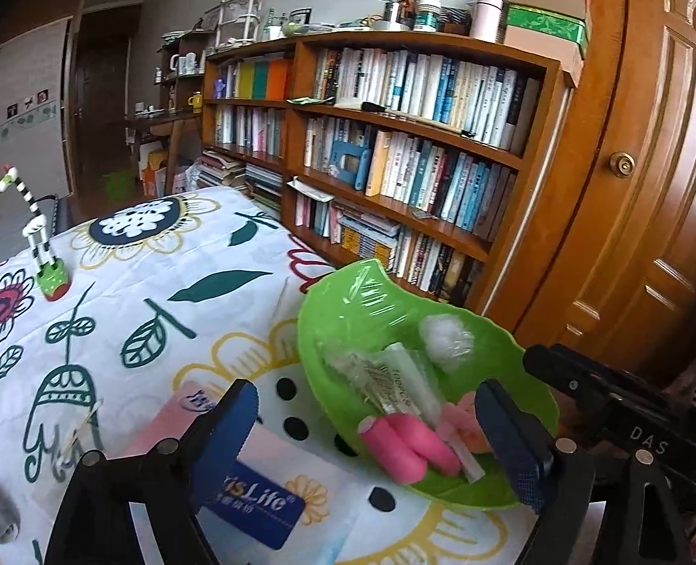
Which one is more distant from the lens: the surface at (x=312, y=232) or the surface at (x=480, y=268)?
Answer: The surface at (x=312, y=232).
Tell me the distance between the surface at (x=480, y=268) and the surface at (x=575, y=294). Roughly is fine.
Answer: 33 centimetres.
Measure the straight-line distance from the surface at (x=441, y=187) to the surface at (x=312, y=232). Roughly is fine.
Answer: 58 centimetres.
